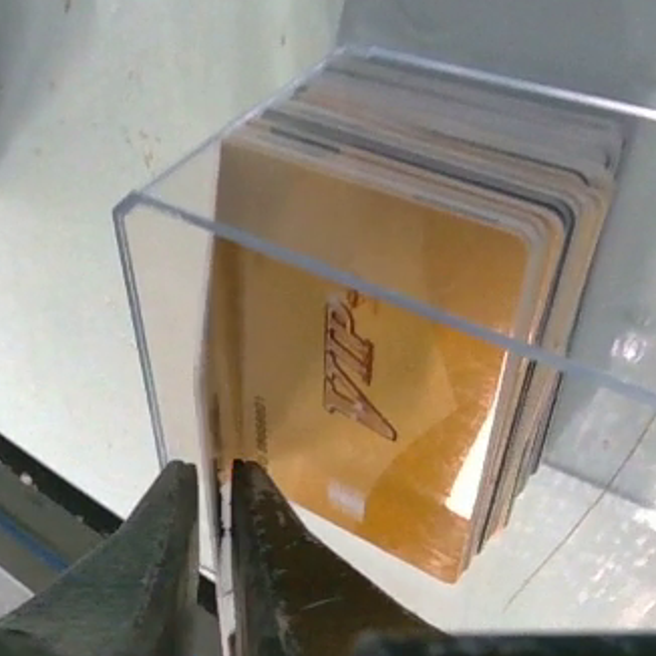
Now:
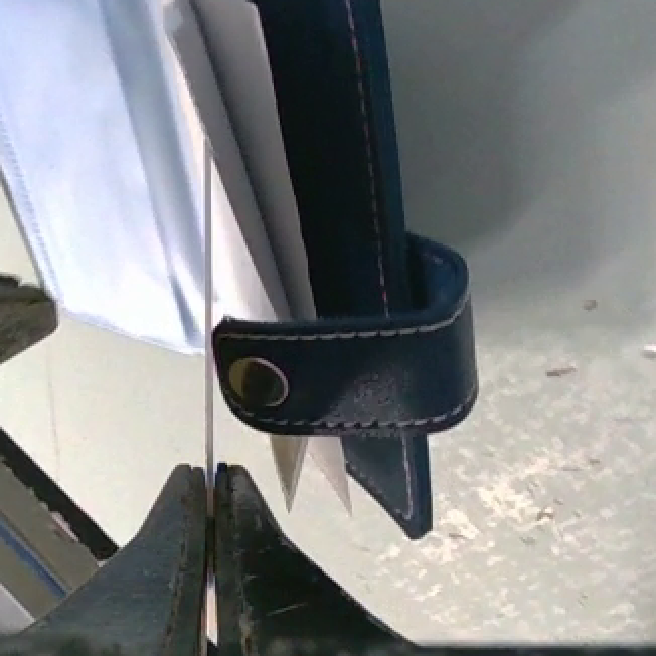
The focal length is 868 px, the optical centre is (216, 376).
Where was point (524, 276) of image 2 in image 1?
out of view
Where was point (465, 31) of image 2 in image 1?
out of view
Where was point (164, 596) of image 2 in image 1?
on the gripper
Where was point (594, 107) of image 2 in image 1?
out of view
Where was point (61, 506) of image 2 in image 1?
out of view
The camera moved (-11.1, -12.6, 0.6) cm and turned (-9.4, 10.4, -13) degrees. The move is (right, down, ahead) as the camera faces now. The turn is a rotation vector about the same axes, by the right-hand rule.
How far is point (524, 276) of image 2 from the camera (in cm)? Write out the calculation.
Same point in image 1: out of view, so can't triangulate
Estimated depth ≈ 16.1 cm
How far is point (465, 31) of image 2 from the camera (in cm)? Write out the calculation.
Same point in image 1: out of view, so can't triangulate
Estimated depth ≈ 14.2 cm
